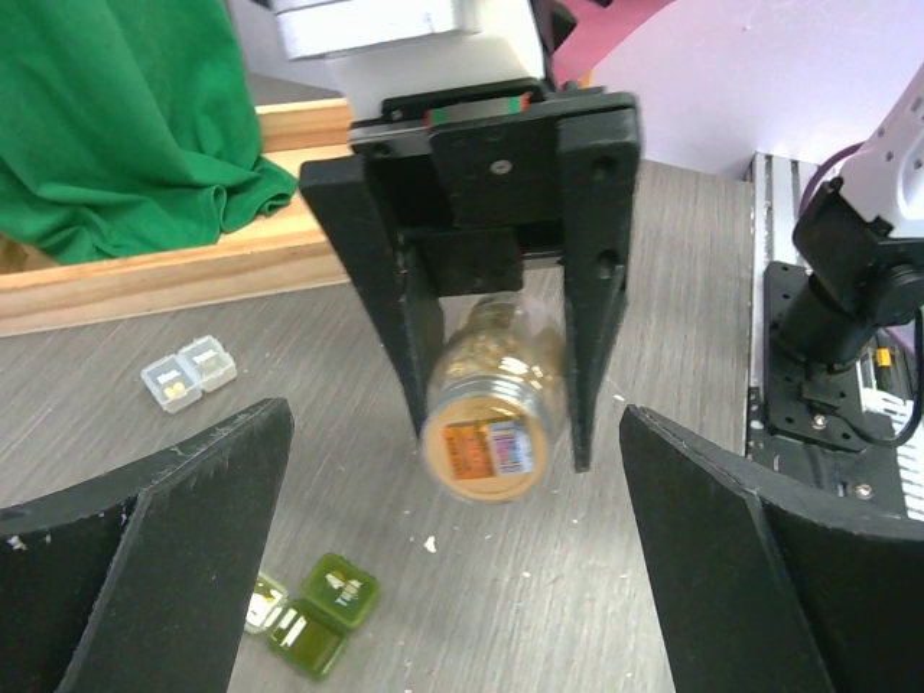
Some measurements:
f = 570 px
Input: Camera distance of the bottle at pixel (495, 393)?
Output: ~16.6 cm.
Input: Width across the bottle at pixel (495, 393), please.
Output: ~4.6 cm.
